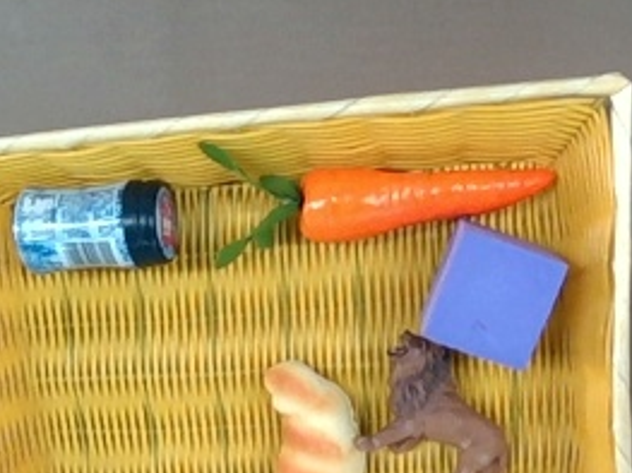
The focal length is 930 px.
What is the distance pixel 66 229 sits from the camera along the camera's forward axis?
20.58 inches

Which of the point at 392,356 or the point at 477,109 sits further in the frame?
the point at 392,356

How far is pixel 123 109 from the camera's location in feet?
1.86

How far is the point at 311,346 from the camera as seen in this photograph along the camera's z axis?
1.838ft

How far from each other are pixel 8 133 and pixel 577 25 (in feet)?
1.10

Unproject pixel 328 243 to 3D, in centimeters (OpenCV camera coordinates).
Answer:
(0.8, 0.5, 52.8)

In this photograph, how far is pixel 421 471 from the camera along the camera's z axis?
0.55 meters

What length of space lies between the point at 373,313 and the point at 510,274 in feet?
0.34

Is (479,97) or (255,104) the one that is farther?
(255,104)

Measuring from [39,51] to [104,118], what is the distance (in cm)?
5.2

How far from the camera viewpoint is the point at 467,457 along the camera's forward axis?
52.4 cm

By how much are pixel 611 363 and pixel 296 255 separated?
7.61 inches

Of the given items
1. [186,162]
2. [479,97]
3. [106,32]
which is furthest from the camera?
[106,32]

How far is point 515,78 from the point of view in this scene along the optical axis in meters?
0.53

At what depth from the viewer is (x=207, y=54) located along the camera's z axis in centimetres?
55.7

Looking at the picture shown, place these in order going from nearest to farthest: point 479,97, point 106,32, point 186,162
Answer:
point 479,97 < point 186,162 < point 106,32

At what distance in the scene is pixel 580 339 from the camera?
1.676 ft

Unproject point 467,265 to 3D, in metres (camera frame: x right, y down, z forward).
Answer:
(0.079, 0.015, 0.483)

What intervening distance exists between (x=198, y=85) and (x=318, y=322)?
0.15m

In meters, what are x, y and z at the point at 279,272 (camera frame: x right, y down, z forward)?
(-0.020, 0.022, 0.559)

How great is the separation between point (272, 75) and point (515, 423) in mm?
248

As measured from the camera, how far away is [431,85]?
1.767 feet

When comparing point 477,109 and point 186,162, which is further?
point 186,162
